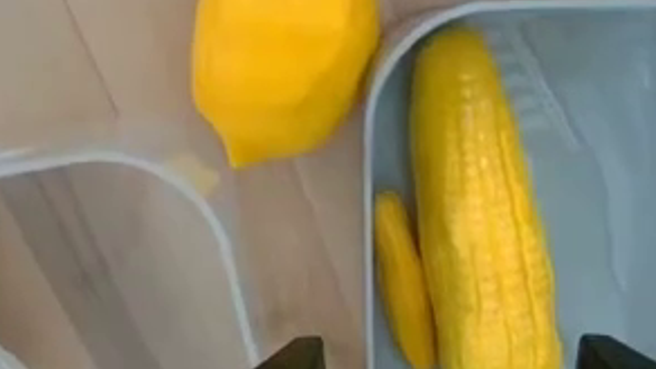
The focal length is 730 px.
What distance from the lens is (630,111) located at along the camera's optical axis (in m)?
0.228

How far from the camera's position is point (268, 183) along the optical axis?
0.758ft

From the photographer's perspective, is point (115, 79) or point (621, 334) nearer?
point (115, 79)

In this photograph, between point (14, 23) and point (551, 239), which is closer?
point (14, 23)

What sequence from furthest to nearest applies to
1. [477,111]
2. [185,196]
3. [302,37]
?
[185,196]
[477,111]
[302,37]

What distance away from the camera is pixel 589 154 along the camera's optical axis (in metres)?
0.231

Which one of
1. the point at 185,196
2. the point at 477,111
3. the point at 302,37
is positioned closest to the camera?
the point at 302,37

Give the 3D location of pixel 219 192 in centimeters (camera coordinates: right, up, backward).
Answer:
(-3.4, -0.3, -23.1)

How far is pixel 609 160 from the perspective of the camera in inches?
9.15

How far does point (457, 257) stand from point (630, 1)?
8.8cm

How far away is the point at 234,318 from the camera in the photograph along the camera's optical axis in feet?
0.801

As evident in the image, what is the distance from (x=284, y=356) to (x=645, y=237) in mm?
184

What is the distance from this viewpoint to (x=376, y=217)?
0.742ft

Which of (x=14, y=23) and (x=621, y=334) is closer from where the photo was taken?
(x=14, y=23)

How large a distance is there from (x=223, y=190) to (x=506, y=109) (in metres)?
0.090

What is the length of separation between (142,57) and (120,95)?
13mm

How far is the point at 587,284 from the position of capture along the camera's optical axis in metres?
0.244

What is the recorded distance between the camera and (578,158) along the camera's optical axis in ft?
0.760

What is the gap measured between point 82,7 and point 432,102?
10.2 cm

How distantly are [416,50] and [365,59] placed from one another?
3.5 cm

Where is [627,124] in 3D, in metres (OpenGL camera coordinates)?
(0.097, 0.019, -0.229)

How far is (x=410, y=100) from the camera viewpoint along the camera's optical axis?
22.1 cm

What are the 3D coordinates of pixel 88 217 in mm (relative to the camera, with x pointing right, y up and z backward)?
(-74, -11, -231)
